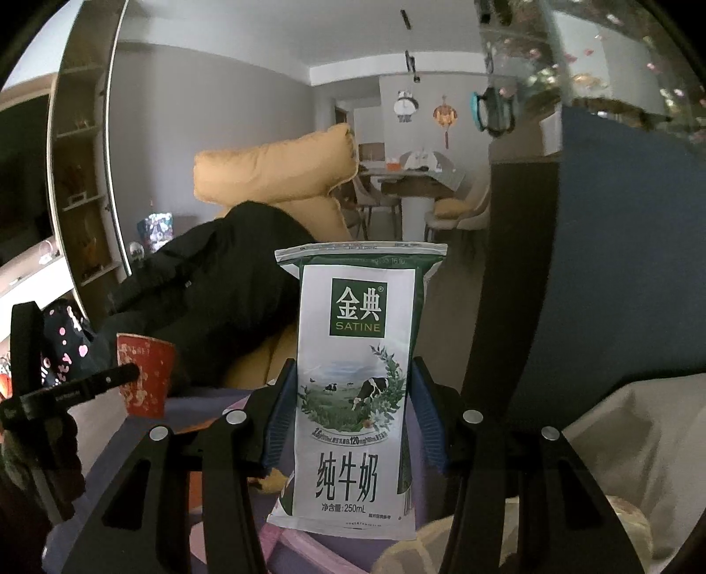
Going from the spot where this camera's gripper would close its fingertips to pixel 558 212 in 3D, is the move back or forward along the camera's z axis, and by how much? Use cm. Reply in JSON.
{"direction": "forward", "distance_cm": 4.7}

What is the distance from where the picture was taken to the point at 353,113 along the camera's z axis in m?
4.122

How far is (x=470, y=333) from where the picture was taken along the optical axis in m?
1.471

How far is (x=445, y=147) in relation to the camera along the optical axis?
3.395 metres

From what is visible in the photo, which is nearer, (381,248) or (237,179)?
(381,248)

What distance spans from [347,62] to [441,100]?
1529mm

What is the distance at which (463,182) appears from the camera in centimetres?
206.1

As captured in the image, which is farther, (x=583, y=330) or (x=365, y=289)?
(x=583, y=330)

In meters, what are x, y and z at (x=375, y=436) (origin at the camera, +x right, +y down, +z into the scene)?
(0.010, 0.061, 0.109)

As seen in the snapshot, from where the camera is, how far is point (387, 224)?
132.15 inches

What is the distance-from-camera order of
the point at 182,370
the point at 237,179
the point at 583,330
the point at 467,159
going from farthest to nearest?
the point at 467,159 > the point at 237,179 > the point at 182,370 > the point at 583,330

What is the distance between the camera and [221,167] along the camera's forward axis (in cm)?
84.8

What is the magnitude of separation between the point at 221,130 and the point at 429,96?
2896 mm

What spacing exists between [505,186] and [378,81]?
162.69 inches

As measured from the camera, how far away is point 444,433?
2.86 inches

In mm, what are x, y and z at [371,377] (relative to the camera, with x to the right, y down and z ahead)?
(8, 34, 113)

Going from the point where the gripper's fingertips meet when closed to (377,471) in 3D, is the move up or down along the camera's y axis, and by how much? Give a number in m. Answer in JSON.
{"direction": "down", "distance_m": 0.043}

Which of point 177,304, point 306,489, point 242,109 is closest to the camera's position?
point 306,489

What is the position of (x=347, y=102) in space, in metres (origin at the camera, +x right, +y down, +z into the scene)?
(-0.098, -3.457, 3.977)

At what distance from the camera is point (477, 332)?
0.695m

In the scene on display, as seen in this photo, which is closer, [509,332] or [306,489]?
[306,489]

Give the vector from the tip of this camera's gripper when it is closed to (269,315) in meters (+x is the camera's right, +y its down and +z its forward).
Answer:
(-0.181, 0.003, 0.438)

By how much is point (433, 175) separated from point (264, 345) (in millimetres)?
1956

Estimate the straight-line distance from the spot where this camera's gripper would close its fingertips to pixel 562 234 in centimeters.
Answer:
20.6

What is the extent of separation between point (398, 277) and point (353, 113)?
518.2 centimetres

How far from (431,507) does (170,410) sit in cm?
44.7

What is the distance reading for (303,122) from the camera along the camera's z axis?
11.318 ft
